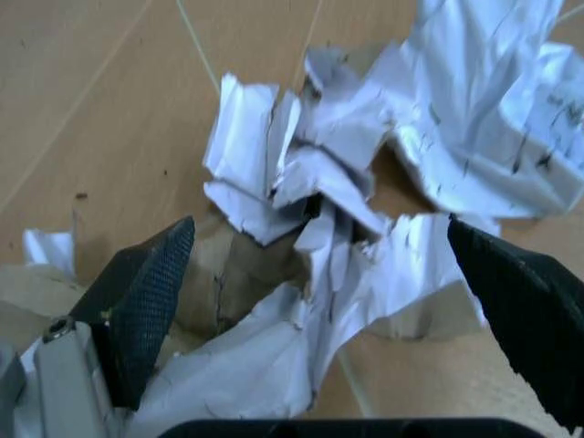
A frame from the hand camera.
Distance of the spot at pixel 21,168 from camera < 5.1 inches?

no

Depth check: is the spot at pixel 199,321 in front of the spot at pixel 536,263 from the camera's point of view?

no

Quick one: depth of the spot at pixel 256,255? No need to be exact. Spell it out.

seven inches

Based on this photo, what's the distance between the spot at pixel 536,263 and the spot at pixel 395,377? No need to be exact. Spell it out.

four inches

